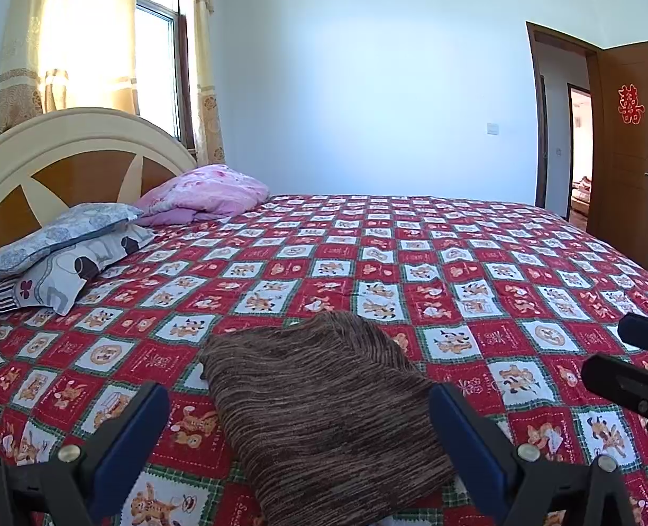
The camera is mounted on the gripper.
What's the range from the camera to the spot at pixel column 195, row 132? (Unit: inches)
64 in
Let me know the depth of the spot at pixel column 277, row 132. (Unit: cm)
220 cm
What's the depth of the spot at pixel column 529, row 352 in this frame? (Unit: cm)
34 cm
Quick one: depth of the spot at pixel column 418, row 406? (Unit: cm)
25 cm
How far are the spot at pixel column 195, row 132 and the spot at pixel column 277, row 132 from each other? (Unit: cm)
72 cm
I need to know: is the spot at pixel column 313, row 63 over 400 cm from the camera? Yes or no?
No
